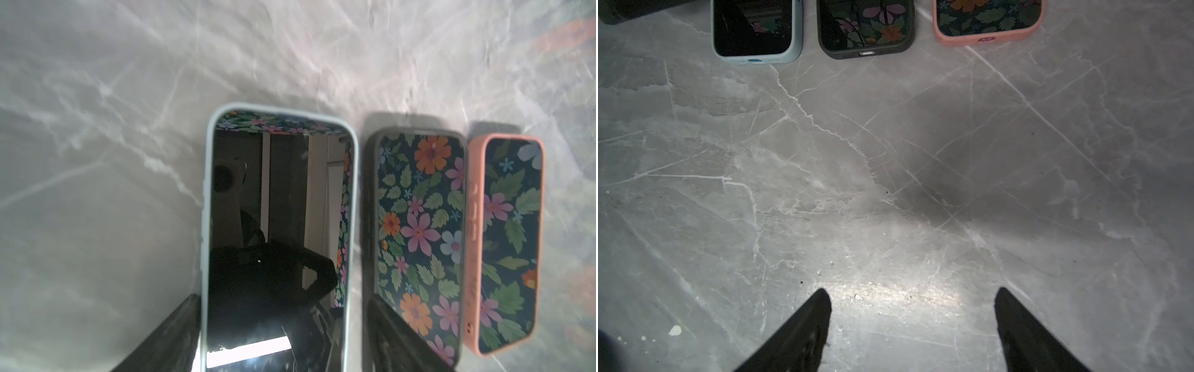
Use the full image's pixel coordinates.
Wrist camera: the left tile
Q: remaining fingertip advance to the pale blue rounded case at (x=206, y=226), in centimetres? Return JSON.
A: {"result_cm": 1.8}
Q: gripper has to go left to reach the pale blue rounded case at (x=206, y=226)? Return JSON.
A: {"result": true}
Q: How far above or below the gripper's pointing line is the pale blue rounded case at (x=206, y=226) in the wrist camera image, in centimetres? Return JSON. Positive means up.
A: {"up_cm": 3.0}
